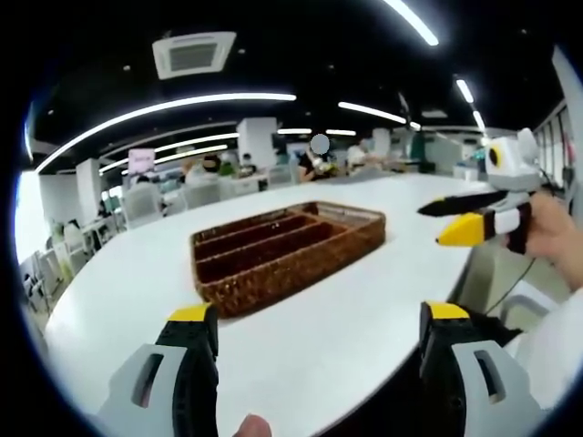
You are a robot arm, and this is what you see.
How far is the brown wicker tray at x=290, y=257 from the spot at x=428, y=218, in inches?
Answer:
A string stretched from the brown wicker tray at x=290, y=257 to the spot at x=428, y=218 would measure 16.4 inches.
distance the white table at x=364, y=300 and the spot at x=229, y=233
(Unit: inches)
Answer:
Taking depth into account, the white table at x=364, y=300 and the spot at x=229, y=233 are 12.9 inches apart.
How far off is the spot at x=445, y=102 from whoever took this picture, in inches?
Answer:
From the viewpoint of this photo, the spot at x=445, y=102 is 111.8 inches away.
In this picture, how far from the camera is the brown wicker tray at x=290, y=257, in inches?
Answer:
From where the picture was taken, the brown wicker tray at x=290, y=257 is about 9.5 inches away.
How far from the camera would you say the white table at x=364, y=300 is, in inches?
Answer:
Along the camera's viewing axis, the white table at x=364, y=300 is 8.5 inches out.
